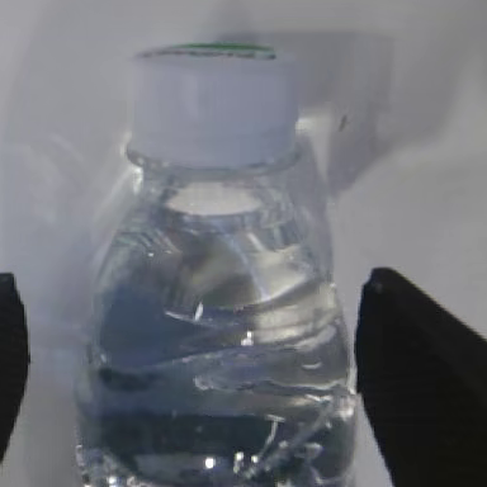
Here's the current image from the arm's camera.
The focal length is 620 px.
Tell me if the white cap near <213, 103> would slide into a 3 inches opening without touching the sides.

Yes

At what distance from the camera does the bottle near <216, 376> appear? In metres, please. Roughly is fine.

About 0.16 metres

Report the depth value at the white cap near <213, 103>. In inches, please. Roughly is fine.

About 6 inches

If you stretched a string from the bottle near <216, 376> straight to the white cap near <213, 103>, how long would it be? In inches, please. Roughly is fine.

About 3 inches

